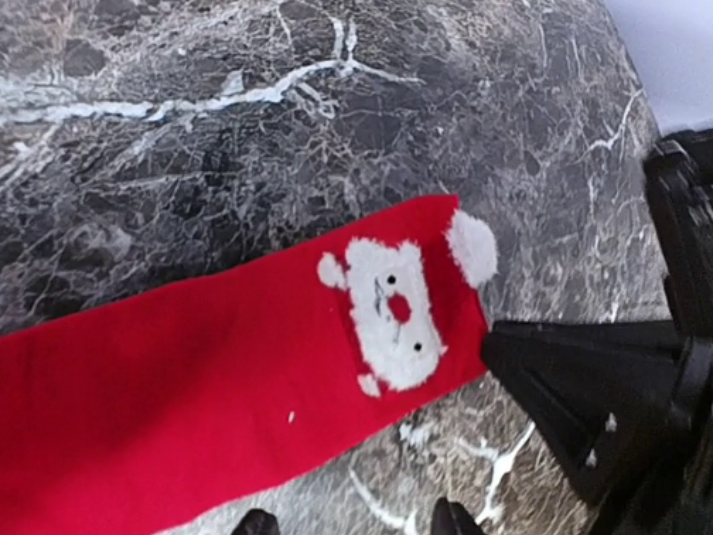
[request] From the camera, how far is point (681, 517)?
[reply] 9.7 centimeters.
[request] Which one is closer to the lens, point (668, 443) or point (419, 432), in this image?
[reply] Point (668, 443).
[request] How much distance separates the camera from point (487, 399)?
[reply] 23.7 centimeters.
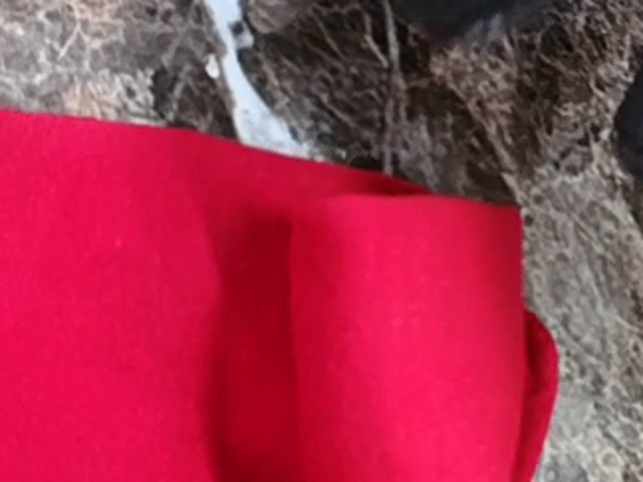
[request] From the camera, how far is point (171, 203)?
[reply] 9.5 centimeters.
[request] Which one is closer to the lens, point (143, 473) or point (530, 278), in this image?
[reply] Point (143, 473).
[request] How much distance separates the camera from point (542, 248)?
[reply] 11.7 centimeters.
